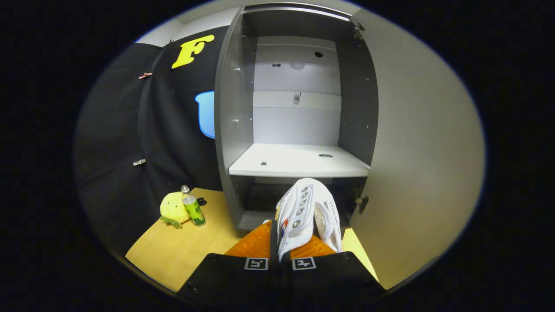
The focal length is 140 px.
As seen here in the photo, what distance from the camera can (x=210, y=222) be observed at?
0.453m

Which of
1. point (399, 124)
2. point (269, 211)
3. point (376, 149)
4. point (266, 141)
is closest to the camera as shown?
point (399, 124)

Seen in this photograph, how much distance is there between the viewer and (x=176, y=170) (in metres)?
0.696

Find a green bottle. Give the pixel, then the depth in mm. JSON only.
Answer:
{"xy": [193, 209], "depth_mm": 420}

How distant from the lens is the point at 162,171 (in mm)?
676

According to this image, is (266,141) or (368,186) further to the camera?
(266,141)

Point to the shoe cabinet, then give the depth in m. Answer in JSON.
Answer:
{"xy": [230, 130], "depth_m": 0.304}

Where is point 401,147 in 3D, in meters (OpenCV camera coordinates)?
(0.215, -0.028, 0.184)

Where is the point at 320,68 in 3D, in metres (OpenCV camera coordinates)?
(0.158, -0.431, 0.435)

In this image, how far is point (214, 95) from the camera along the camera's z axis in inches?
9.29

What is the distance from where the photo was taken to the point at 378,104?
0.246m

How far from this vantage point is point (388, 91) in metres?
0.189

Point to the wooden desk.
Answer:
(182,255)

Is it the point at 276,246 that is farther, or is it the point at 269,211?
the point at 269,211

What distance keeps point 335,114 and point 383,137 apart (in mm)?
303

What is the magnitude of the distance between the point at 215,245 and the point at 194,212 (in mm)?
161

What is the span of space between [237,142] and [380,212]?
393mm

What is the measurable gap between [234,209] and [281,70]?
0.573 meters

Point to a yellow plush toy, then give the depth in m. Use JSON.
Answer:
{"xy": [173, 210], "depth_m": 0.408}

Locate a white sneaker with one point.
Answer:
[305,214]

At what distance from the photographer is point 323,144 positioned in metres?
0.547

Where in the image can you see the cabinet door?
(416, 151)

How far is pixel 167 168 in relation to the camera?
680 millimetres
